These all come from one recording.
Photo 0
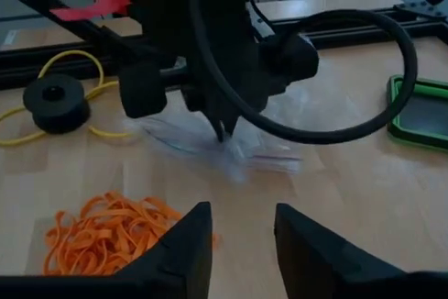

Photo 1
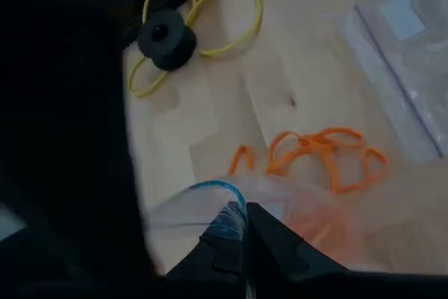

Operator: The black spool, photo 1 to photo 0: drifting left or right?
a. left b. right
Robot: a
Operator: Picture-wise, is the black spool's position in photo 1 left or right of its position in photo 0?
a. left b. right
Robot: b
